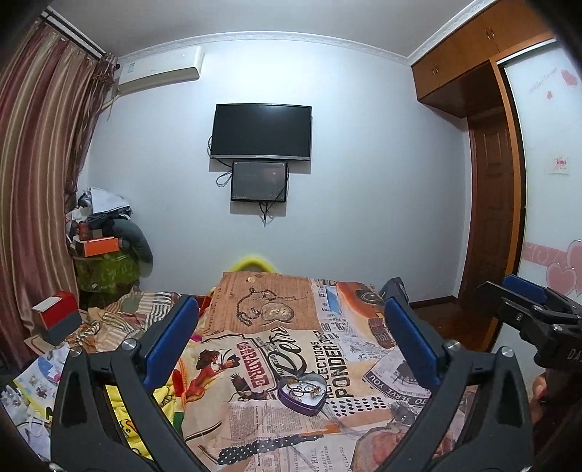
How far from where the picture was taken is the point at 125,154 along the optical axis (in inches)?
57.52

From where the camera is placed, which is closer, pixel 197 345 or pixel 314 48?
pixel 197 345

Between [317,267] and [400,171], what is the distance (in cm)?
109.1

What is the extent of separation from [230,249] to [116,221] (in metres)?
0.935

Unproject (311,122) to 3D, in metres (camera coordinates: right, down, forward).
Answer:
(0.145, -0.836, 1.530)

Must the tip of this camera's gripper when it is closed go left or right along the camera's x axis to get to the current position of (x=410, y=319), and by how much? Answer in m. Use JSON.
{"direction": "right", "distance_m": 0.052}

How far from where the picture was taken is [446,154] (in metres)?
1.734

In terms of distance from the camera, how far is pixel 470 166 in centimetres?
169.4

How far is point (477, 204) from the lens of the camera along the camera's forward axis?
5.405 feet

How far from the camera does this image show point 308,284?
101.6 centimetres

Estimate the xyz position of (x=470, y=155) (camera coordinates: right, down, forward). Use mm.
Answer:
(1860, -818, 1674)

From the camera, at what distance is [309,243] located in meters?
1.719

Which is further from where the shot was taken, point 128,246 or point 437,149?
point 437,149

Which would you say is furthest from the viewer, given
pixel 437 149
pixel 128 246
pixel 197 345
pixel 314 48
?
pixel 437 149

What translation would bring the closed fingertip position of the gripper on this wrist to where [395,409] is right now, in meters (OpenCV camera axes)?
(0.217, 0.335, 0.194)

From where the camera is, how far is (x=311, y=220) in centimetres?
169.4

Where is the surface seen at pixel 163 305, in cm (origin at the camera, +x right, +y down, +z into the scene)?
(-67.5, 37.2, 98.7)

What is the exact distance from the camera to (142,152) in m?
1.483

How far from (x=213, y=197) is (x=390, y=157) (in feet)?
4.841

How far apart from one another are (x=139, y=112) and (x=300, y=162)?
154.0cm

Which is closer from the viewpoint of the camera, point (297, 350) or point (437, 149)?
point (297, 350)

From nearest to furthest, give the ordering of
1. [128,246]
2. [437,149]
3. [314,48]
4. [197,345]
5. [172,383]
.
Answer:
1. [172,383]
2. [197,345]
3. [128,246]
4. [314,48]
5. [437,149]

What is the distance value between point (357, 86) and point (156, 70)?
175.0 cm

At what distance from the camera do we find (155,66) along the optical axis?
48.90 inches

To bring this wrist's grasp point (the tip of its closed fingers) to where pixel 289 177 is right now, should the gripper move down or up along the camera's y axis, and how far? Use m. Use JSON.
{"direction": "up", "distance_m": 0.462}

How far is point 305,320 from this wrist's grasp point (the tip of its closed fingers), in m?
0.717

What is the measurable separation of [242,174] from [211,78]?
3.098ft
